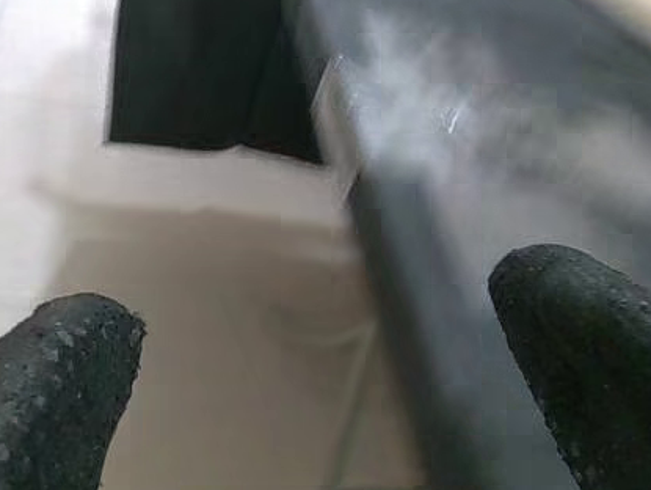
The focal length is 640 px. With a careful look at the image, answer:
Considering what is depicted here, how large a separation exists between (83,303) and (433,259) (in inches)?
4.28

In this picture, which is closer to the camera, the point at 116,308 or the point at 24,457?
the point at 24,457

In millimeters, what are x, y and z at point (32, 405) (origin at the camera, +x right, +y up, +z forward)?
(-31, -17, 66)

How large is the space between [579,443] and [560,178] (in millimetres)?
158

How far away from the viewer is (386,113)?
22.4cm

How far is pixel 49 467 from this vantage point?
6.6cm

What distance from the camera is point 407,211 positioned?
0.19 metres

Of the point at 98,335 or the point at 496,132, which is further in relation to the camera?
the point at 496,132

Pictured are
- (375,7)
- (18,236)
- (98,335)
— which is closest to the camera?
(98,335)

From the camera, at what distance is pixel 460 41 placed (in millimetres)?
273

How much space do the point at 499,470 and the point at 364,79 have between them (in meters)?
0.15

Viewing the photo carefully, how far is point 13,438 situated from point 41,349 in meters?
0.01

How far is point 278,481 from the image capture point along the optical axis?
0.81 m

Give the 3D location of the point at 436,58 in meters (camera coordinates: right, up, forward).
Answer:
(0.044, 0.074, 0.259)

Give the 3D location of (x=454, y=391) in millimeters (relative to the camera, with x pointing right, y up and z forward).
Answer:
(29, -33, 144)

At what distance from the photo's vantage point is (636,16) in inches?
12.70

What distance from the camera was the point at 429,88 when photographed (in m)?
0.24

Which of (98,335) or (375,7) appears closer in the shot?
(98,335)

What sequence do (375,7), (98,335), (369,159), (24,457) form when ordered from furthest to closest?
(375,7), (369,159), (98,335), (24,457)

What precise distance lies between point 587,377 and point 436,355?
72mm

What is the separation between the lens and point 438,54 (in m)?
0.26

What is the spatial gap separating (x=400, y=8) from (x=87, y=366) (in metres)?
0.24

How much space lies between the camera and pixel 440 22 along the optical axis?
281 mm
